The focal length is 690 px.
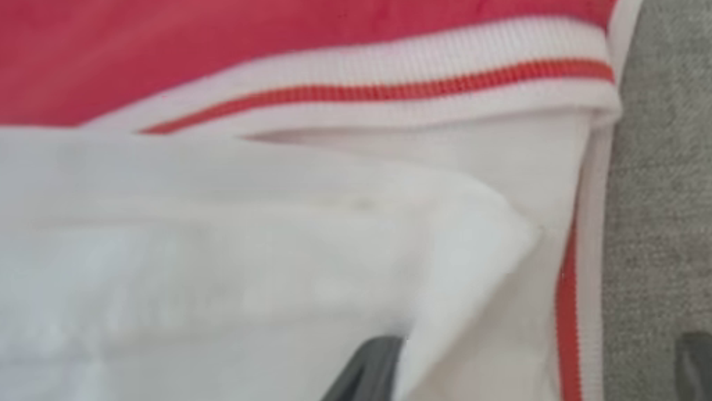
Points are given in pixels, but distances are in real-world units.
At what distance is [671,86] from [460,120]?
3.6 centimetres

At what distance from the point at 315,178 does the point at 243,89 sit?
19 millimetres

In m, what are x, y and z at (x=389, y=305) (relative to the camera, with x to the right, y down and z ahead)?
(0.005, 0.015, 0.100)

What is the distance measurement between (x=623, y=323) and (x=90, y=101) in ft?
0.30

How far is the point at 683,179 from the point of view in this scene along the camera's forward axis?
0.10 m

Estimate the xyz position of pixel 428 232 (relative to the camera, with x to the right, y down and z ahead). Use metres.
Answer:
(0.010, 0.005, 0.100)

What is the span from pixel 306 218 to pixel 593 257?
0.142 ft

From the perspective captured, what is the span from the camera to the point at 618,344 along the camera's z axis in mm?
98

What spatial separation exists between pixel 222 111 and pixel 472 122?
39 millimetres

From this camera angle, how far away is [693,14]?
10.9cm

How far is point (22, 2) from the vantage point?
0.14m

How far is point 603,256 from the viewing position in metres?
0.10

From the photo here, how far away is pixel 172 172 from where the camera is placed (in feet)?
0.38

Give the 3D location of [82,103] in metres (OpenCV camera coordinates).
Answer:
(-0.041, -0.015, 0.126)

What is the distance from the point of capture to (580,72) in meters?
0.10

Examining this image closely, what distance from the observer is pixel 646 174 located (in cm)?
10.4

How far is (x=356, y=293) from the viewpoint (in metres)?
0.10
